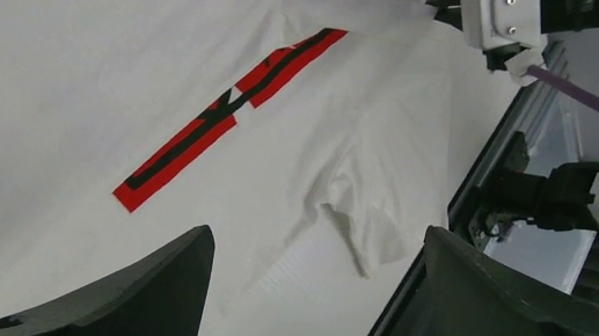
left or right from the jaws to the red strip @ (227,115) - left
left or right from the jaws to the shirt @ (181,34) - left
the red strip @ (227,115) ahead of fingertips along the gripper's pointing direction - 7 inches
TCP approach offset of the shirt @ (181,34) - 7 inches
